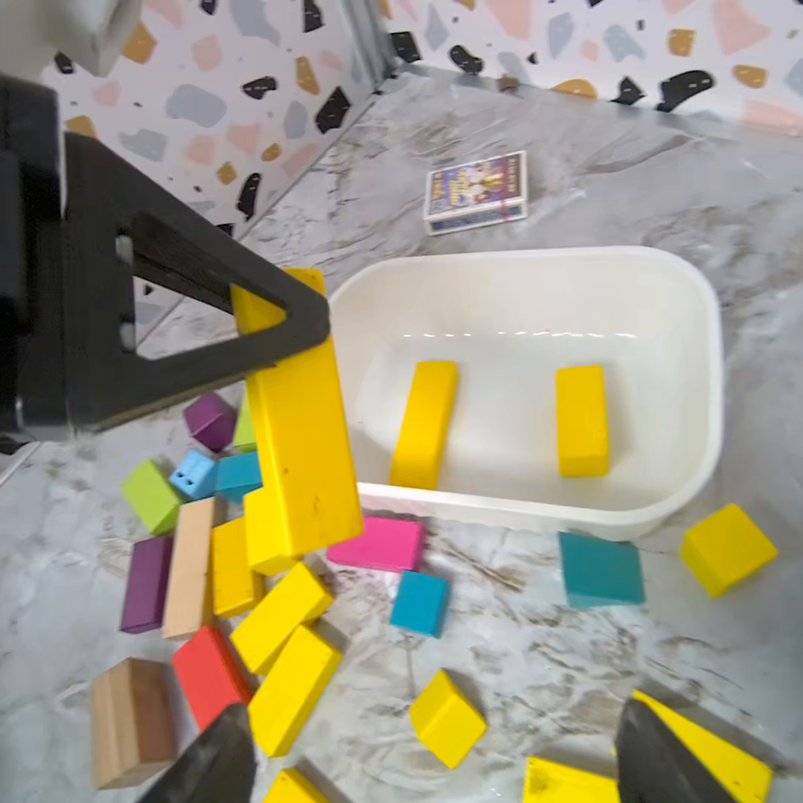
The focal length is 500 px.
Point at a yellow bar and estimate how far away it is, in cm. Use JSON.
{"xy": [583, 429], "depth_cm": 28.9}
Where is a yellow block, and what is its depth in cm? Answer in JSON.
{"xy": [434, 382], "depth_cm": 34.8}
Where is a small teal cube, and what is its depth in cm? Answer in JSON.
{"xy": [419, 609], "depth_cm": 29.0}
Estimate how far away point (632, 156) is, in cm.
41.5
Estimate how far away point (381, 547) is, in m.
0.314
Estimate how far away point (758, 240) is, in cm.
34.9
